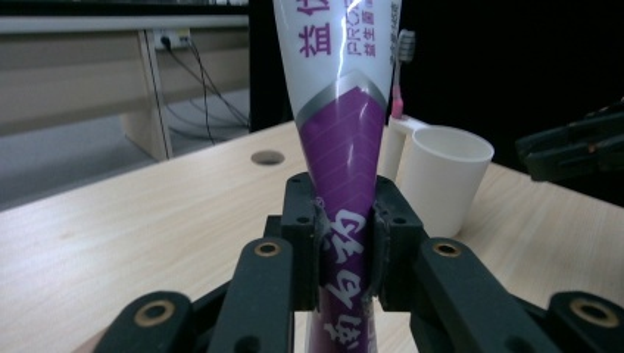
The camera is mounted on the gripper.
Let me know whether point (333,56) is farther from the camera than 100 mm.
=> no
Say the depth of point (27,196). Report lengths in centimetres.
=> That's 137.7 cm.
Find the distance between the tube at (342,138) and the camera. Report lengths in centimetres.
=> Maybe 7.3 cm.
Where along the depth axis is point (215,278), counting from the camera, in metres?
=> The camera is 0.269 m from point (215,278).
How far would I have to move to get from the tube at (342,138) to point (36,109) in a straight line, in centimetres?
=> Roughly 155.7 cm.
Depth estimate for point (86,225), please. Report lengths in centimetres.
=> Approximately 31.6 cm.
